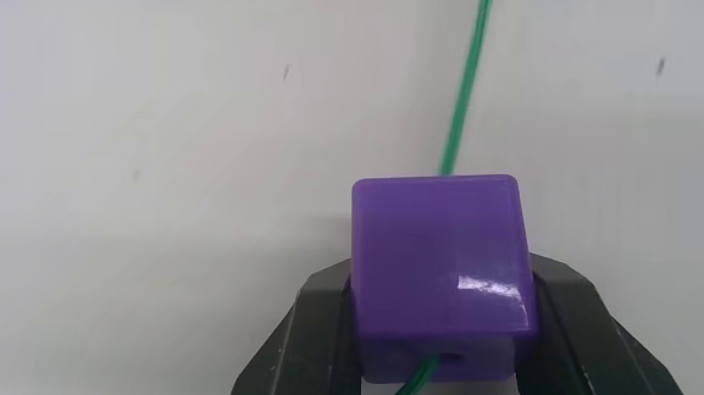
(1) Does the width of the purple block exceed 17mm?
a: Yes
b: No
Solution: a
